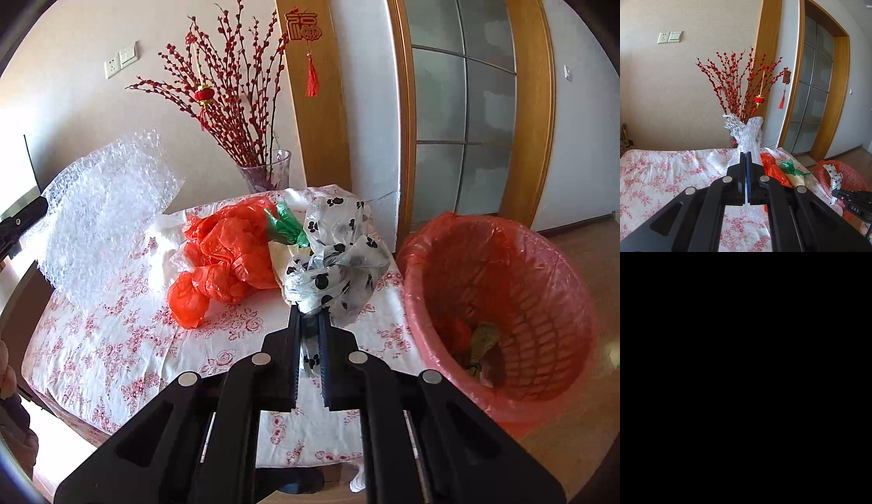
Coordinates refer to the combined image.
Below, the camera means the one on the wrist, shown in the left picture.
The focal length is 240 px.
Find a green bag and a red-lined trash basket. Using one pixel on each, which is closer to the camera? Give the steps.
Green bag: at (286, 227), depth ≈ 26.9 cm
Red-lined trash basket: at (500, 307), depth ≈ 30.9 cm
Comparison: 26.9 < 30.9
Closer: green bag
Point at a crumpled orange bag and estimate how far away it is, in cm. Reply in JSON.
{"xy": [225, 256], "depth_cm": 24.2}
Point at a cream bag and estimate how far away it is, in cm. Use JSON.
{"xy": [281, 258], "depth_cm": 24.7}
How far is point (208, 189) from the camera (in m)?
0.837
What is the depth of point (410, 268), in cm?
23.6
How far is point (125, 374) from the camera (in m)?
0.177
